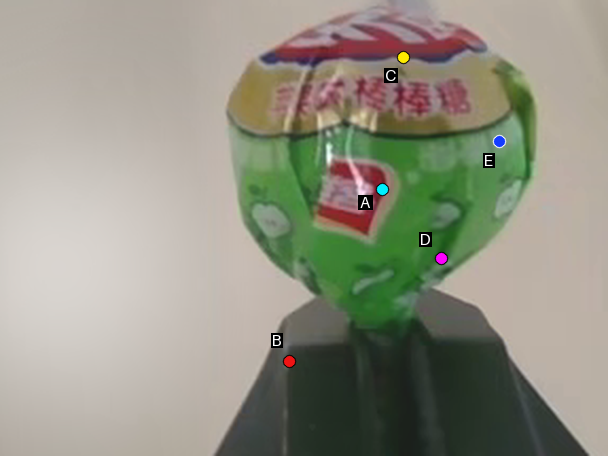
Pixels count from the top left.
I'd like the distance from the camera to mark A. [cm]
It's roughly 7.3 cm from the lens.
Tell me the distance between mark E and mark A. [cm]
Around 1.3 cm, point to point.
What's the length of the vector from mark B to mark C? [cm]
I'd say 3.0 cm.
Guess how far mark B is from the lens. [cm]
It's roughly 7.6 cm from the lens.
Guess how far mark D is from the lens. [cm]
The camera is 7.7 cm from mark D.
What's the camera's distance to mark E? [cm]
Around 7.8 cm.
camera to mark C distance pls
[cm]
It's 7.9 cm away.
